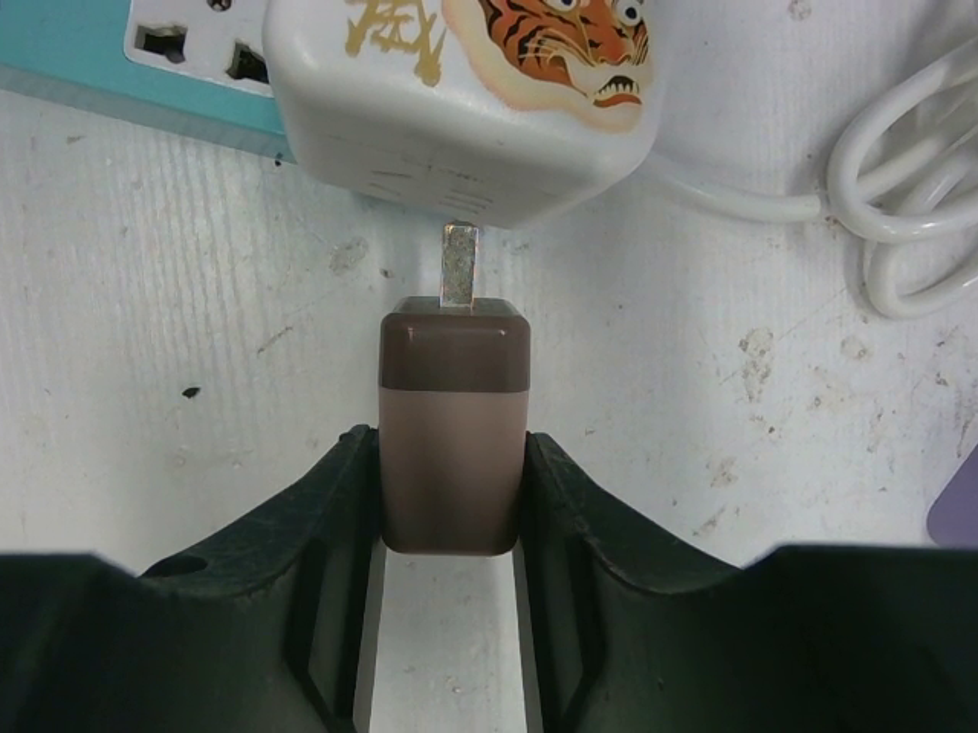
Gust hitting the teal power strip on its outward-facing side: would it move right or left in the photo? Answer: right
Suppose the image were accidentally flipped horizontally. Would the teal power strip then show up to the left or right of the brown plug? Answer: right
